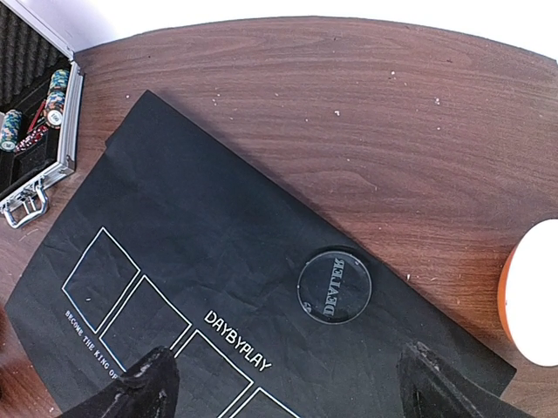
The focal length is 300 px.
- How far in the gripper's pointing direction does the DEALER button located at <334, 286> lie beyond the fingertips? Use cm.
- 12.5 cm
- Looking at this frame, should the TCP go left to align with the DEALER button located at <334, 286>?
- No
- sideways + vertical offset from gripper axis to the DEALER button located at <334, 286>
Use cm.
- Right 4.0 cm, down 6.4 cm
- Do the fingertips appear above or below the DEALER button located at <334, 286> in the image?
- Below
